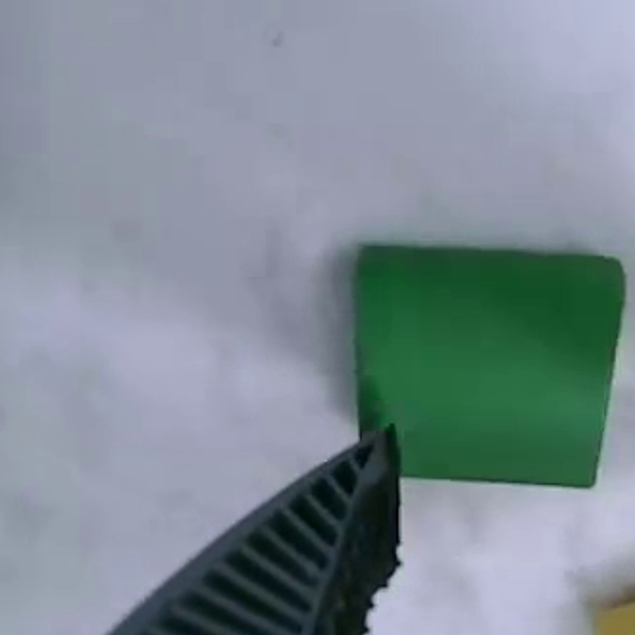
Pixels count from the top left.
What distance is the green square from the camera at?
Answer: About 11.9 cm.
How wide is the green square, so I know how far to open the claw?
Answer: About 3.6 cm.
